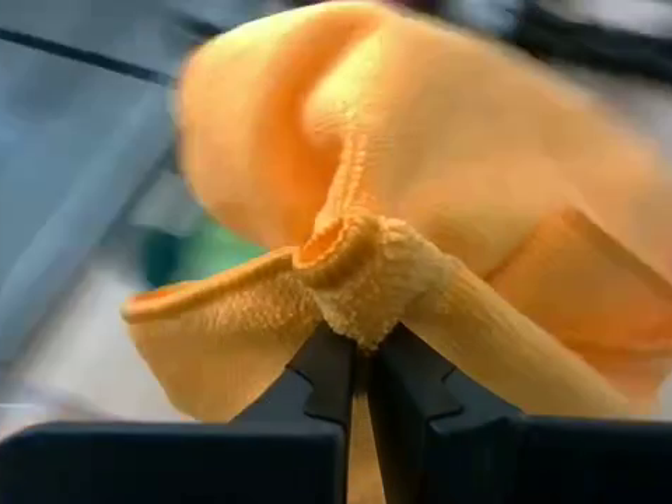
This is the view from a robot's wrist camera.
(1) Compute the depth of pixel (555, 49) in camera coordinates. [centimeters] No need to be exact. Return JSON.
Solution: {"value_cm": 62}
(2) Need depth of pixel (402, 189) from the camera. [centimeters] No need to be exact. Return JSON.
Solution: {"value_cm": 12}
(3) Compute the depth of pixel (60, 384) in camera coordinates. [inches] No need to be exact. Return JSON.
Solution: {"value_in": 17}
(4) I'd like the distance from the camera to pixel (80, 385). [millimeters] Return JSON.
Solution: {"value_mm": 428}
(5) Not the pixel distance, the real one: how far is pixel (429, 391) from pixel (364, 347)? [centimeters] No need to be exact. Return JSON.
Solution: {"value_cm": 2}
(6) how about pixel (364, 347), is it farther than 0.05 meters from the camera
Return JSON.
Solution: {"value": true}
